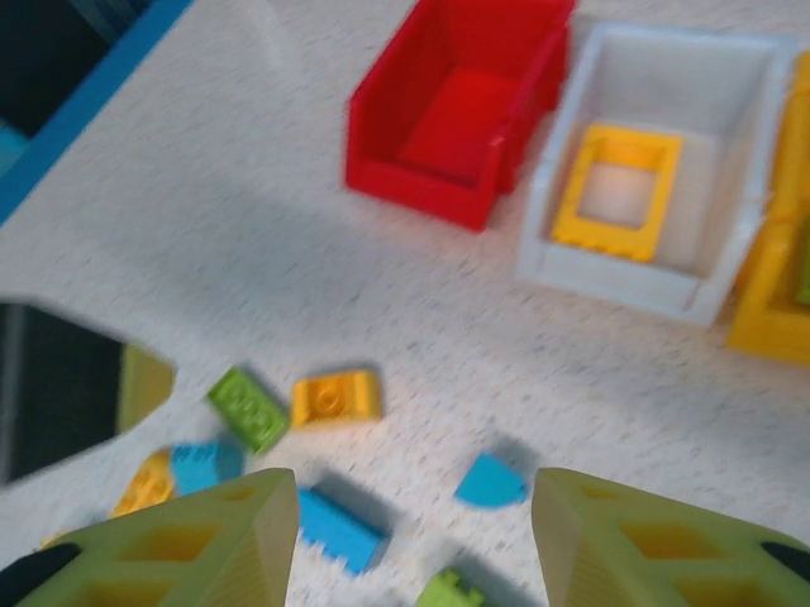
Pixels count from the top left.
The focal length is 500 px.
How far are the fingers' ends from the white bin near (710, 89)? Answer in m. Something like 0.370 metres.
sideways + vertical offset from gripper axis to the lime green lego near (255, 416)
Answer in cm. Aligning the claw with the lime green lego near (255, 416) in the tool frame takes 10.8 centimetres to the left and 14.8 centimetres down.
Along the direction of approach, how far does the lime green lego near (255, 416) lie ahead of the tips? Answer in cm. The lime green lego near (255, 416) is 20.8 centimetres ahead.
